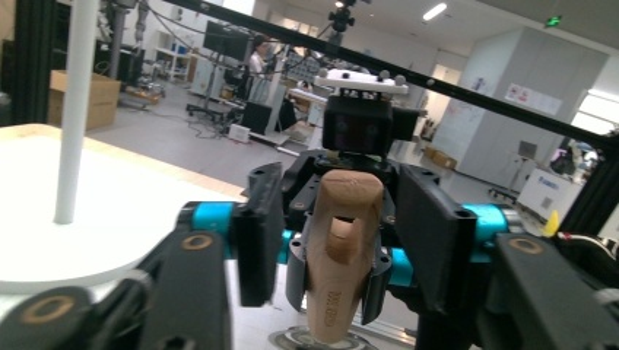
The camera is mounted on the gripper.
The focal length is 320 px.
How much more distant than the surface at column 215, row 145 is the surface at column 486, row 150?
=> Roughly 150 cm.
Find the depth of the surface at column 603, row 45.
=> Roughly 418 cm.
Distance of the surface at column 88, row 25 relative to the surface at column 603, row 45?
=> Roughly 587 cm.
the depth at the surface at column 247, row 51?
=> Roughly 351 cm.
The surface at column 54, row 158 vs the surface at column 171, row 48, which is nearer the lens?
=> The surface at column 54, row 158.
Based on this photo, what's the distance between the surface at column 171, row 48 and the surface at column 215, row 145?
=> Roughly 179 cm.
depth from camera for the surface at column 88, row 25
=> Roughly 29 cm.
